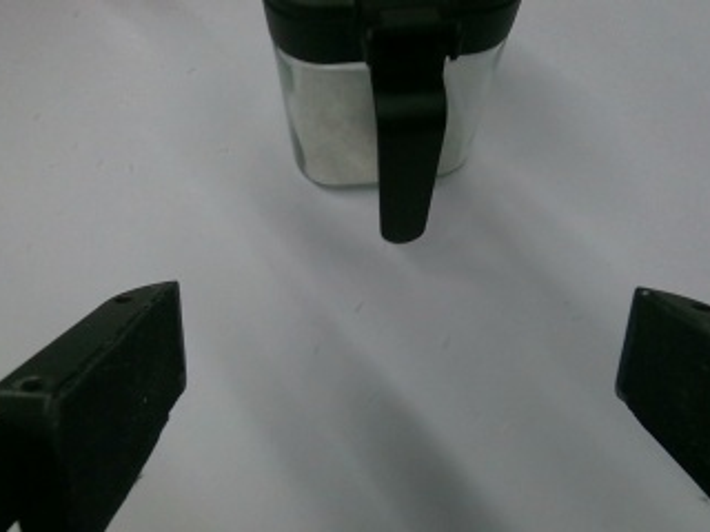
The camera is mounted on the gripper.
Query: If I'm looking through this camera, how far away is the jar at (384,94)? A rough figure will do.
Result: about 120 millimetres
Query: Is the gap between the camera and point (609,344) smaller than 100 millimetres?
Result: no
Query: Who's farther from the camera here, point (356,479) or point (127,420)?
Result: point (356,479)
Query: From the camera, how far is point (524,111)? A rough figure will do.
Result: about 215 millimetres
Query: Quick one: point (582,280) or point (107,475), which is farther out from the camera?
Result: point (582,280)
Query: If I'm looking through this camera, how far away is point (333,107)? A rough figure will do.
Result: about 155 millimetres
